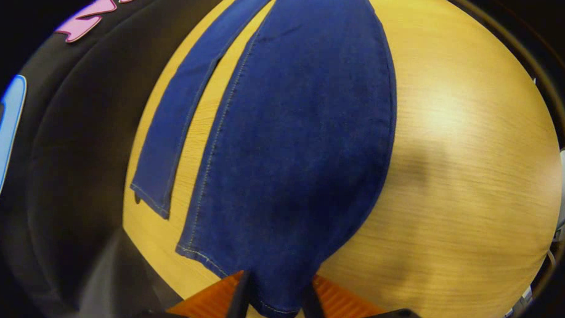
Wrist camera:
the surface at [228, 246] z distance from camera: 16.1 centimetres.
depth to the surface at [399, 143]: 11.7 centimetres.
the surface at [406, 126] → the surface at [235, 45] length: 28.3 centimetres.
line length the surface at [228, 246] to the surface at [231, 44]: 33.0 centimetres.
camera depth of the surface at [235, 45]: 26.2 centimetres.
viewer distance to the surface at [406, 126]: 11.6 centimetres.
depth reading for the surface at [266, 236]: 14.5 centimetres.
